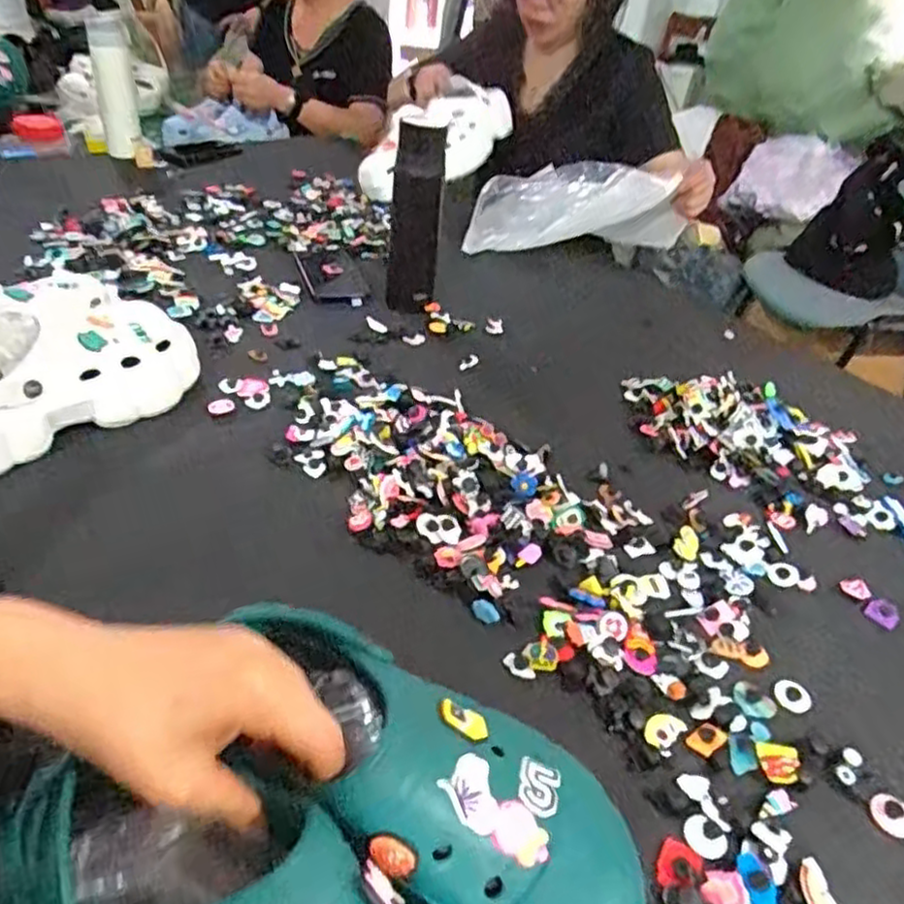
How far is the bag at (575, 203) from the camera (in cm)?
112.7
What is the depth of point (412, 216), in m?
0.883
